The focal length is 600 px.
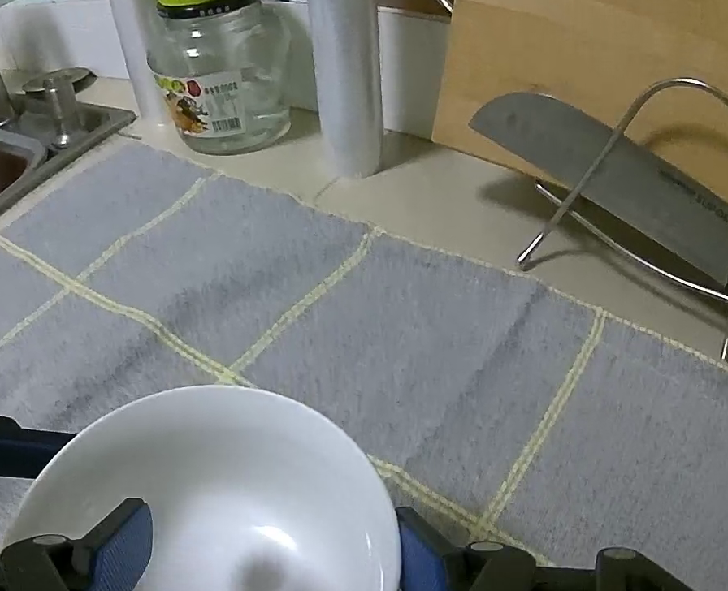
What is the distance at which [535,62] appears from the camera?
32.6 centimetres

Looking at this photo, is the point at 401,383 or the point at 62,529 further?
the point at 401,383

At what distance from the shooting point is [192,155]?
1.606 feet

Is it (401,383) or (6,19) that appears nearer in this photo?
(401,383)

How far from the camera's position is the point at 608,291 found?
36.1 centimetres

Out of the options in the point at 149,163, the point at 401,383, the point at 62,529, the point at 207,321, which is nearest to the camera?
the point at 62,529

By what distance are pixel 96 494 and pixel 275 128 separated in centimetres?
39.5

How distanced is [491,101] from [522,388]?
0.17 m

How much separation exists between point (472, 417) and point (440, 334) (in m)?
0.06

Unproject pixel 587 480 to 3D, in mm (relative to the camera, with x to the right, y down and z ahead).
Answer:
(110, 84, 267)

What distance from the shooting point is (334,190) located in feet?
1.45

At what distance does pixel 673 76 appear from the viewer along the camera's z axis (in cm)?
28.7

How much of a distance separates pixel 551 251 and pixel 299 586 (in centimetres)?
29.8

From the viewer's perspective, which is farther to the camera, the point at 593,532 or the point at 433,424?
the point at 433,424

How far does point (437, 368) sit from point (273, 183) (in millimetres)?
213

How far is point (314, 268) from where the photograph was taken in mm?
374

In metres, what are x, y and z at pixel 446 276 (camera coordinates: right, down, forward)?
(0.050, -0.012, 0.367)

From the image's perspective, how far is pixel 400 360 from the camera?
320mm

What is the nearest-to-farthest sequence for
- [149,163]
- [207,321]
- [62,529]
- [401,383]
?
1. [62,529]
2. [401,383]
3. [207,321]
4. [149,163]

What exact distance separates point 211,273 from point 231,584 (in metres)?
0.25

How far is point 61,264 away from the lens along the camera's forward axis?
0.39 metres

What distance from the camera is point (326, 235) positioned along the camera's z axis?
15.50 inches

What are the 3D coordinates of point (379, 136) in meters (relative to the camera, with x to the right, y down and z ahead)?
(0.014, -0.119, 0.443)
